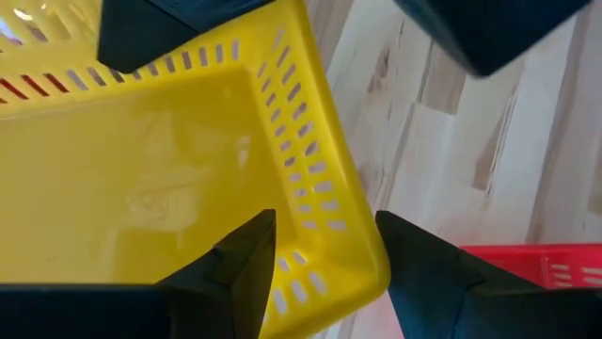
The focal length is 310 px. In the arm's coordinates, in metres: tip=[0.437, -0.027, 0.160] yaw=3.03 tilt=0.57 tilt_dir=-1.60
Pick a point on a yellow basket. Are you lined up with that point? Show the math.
Yellow basket: pixel (151, 154)
Where the gripper would land: (324, 234)
Offset right in the image ≈ -0.115 m
Offset up in the image ≈ 0.050 m
Image right, in the arm's axes = (cos(yaw), sin(yaw)) = (cos(3.03), sin(3.03)) = (-0.994, 0.111)
Image up, in the arm's axes = (-sin(yaw), cos(yaw)) = (-0.111, -0.994)
Move = offset right × image right + offset up × image up = -0.115 × (-0.994, 0.111) + 0.050 × (-0.111, -0.994) = (0.109, -0.062) m
Target = tip + move = (0.437, -0.027) + (0.109, -0.062) = (0.546, -0.089) m
Length of the move = √(0.109² + (-0.062)²) = 0.125 m
Lined up (within 0.02 m)? 0.125 ≥ 0.02, so no
